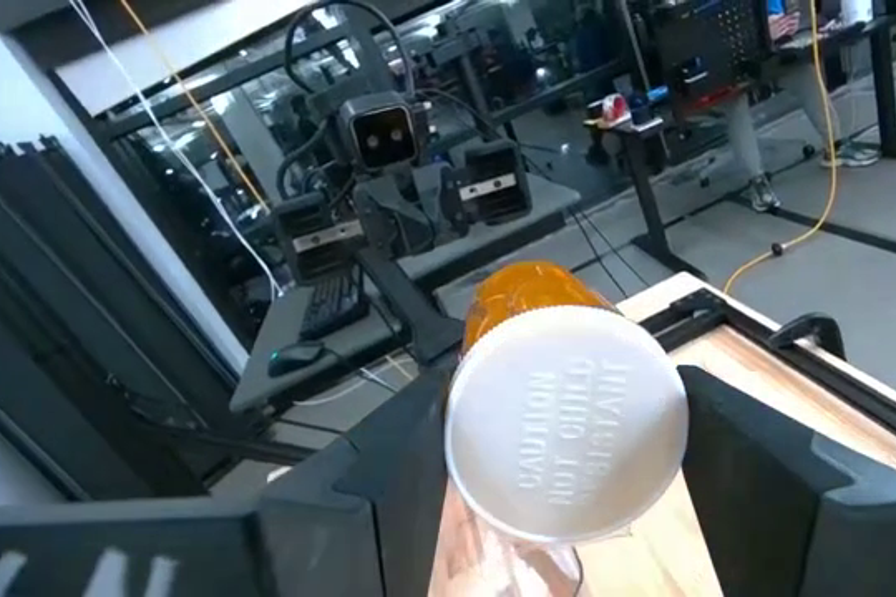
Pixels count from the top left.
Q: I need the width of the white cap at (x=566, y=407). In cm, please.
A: Maybe 4.2 cm.
